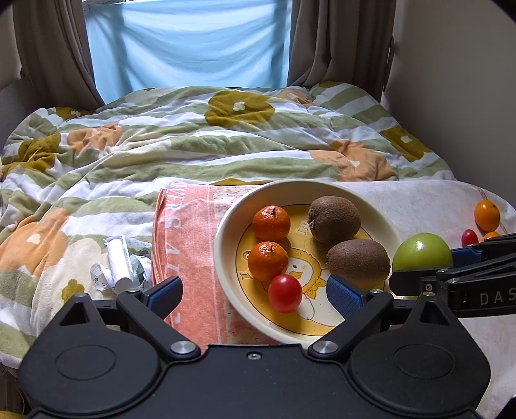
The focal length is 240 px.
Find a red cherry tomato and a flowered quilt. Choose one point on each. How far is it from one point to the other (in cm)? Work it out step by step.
Red cherry tomato: at (285, 290), depth: about 18.5 cm
Flowered quilt: at (83, 178), depth: about 62.7 cm
Gap in the image plane: about 61.4 cm
Depth gap = 62.7 - 18.5 = 44.2 cm
Total distance = sqrt(gap in the image plane^2 + depth gap^2) = sqrt(61.4^2 + 44.2^2) = 75.7 cm
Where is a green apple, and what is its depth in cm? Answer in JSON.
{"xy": [423, 250], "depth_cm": 14.0}
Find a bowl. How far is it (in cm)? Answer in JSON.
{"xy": [316, 316], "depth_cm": 20.2}
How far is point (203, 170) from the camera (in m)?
0.659
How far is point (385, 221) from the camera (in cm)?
24.8
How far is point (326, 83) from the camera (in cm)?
104.5
